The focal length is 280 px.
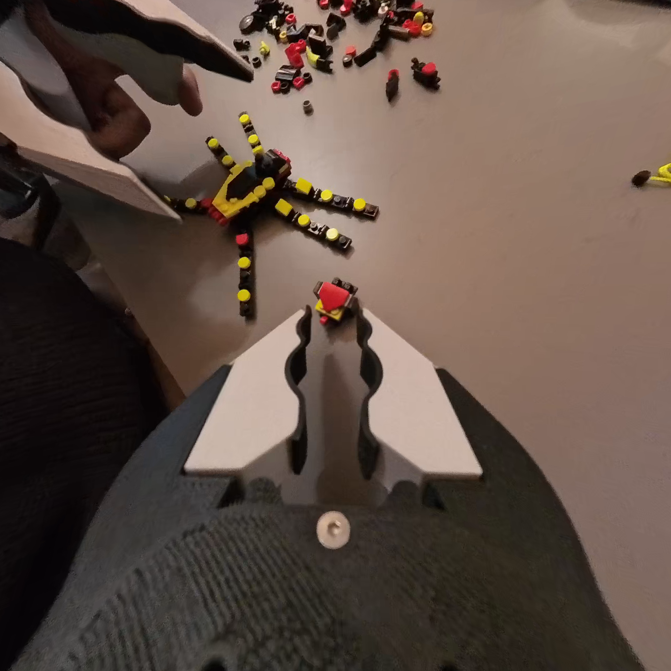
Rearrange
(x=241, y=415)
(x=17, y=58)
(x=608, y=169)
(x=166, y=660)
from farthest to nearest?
1. (x=608, y=169)
2. (x=17, y=58)
3. (x=241, y=415)
4. (x=166, y=660)

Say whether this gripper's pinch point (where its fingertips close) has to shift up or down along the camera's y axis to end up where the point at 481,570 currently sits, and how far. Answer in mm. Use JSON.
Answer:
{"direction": "down", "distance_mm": 52}

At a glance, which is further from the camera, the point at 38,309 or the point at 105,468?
the point at 38,309

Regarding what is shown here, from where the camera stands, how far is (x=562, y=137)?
178 millimetres

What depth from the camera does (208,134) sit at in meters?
0.235

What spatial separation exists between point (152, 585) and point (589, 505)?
0.574 feet

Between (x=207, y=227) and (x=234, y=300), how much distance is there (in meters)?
0.067

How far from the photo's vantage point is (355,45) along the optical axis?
9.04 inches

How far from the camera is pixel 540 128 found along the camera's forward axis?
18.2cm

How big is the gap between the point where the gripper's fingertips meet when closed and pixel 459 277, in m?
0.079

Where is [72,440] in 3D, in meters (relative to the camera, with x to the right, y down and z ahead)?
(-0.143, 0.057, 0.153)

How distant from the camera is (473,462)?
0.213 ft

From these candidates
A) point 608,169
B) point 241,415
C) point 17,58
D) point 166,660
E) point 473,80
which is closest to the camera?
point 166,660

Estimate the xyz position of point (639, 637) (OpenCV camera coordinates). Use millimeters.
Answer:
(126, 125, 117)

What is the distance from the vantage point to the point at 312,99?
0.736ft

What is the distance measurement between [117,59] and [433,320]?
0.775 ft

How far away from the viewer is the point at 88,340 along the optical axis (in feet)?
0.595

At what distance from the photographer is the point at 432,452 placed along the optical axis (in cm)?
6.7

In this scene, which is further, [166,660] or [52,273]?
[52,273]

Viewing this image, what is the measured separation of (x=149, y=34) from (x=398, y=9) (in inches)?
7.55

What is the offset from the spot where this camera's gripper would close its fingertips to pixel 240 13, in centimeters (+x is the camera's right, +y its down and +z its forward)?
(-9.0, -29.1, 11.4)

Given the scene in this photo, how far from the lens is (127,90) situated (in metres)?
0.267

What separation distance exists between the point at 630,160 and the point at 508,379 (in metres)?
0.152

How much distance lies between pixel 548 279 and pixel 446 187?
3.32 inches

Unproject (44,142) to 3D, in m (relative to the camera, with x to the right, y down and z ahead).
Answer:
(-0.127, -0.084, 0.123)

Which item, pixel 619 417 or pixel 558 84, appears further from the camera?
pixel 558 84

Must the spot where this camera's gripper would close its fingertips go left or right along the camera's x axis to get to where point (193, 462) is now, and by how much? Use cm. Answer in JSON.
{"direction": "left", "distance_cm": 3.3}
